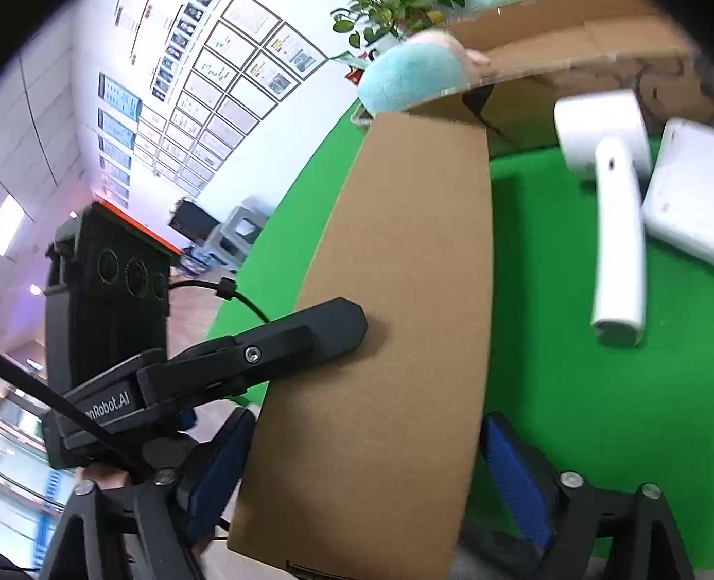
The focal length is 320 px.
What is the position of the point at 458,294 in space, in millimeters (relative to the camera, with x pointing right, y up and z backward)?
(43, -2, -130)

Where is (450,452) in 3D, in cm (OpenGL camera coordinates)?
(3.4, -5.7, -10.0)

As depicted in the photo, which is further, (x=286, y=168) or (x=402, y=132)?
(x=286, y=168)

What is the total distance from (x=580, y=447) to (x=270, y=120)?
7.332 ft

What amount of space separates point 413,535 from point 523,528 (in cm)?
4.0

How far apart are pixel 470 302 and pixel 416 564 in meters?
0.106

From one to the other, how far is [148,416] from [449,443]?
0.102 meters

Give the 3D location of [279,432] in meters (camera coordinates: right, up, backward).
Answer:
(-0.029, -0.051, -0.106)

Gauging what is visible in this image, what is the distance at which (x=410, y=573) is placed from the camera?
77mm

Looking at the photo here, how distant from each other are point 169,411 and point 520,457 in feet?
0.361

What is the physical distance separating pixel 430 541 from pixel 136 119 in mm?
3374

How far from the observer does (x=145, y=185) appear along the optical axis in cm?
316.7

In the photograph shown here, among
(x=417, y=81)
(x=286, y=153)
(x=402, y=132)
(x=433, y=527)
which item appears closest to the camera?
(x=433, y=527)

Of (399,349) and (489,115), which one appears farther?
(489,115)

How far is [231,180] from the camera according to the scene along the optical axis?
263.5 centimetres

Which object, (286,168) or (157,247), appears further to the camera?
(286,168)

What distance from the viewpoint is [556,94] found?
6.26 inches

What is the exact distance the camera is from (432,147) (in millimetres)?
183

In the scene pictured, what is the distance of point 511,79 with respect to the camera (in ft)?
0.548

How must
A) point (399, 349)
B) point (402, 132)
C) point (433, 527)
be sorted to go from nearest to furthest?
1. point (433, 527)
2. point (399, 349)
3. point (402, 132)

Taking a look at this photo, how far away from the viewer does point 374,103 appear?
0.852 feet

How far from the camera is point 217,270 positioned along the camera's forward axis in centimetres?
362.0

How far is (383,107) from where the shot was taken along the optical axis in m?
0.258
